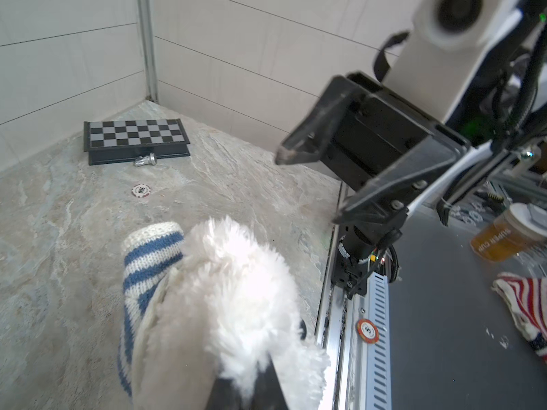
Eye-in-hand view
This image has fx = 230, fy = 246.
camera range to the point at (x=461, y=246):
26.8 inches.
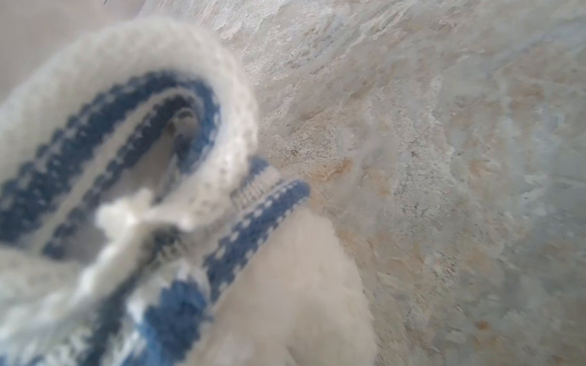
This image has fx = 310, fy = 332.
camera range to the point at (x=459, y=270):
6.8 inches.
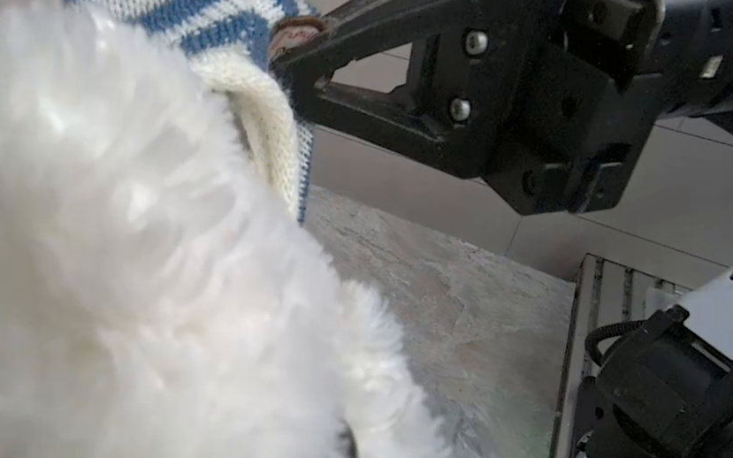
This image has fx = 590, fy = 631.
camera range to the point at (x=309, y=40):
7.6 inches.
